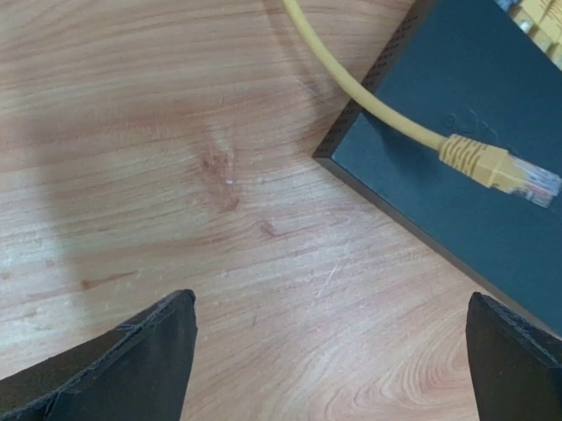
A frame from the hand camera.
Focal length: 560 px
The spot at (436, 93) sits 236 mm from the camera.
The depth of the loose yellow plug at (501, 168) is 195 mm.
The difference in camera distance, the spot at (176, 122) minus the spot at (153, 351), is 118 mm.
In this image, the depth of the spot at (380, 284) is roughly 263 mm.
